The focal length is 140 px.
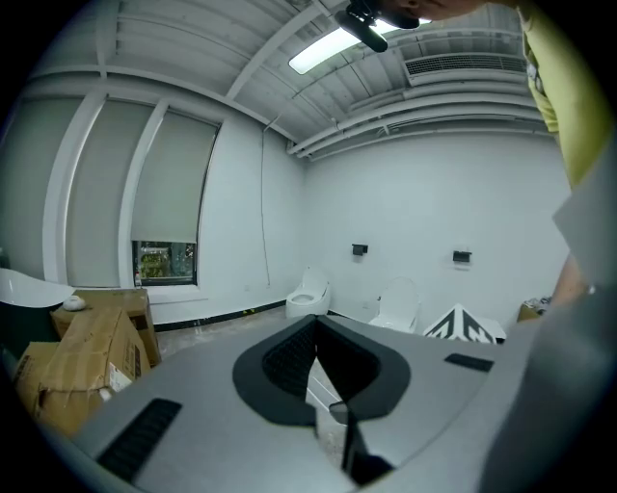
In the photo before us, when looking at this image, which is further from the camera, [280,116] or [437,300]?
[280,116]

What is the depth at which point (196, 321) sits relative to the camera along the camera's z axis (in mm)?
1297

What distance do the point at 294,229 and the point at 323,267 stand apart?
764 mm

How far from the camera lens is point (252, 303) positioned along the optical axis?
1.852 metres

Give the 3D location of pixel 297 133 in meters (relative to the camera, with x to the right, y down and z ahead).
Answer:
(-0.204, -1.793, 1.970)

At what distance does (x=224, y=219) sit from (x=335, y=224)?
1453 millimetres

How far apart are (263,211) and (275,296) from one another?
4.155ft

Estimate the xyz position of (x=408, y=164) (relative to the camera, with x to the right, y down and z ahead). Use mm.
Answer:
(1171, -981, 1414)

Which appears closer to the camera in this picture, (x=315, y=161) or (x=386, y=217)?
(x=386, y=217)

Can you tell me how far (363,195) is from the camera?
1.779 meters

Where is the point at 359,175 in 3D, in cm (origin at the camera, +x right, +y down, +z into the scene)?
(66.6, -96.1, 182.2)

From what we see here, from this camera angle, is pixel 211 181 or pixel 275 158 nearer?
pixel 211 181

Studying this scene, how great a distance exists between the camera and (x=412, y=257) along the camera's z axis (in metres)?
1.408

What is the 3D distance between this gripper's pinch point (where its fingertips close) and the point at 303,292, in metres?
1.764

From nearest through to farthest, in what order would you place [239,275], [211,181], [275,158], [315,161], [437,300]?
[437,300]
[211,181]
[239,275]
[275,158]
[315,161]

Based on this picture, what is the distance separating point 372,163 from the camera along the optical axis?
1.696 metres

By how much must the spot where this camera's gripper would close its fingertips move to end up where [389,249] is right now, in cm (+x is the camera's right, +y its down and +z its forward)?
(91.7, -0.7, 145.8)

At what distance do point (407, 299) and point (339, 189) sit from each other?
1641 mm

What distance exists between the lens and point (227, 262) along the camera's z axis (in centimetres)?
160.9

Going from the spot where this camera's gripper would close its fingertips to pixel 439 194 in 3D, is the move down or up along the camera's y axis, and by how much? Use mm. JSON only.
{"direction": "up", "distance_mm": 615}

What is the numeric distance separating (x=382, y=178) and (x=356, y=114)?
3.029 ft

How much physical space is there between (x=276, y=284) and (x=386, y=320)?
1.551 m

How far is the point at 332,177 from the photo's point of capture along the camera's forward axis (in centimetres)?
209.1

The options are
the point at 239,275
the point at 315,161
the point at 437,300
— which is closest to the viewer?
the point at 437,300

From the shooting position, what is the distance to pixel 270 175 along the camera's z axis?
196.4cm

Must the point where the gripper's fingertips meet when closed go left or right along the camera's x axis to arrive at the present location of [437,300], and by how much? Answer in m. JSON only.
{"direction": "right", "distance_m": 1.340}

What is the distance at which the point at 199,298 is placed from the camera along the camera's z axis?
1.367 meters
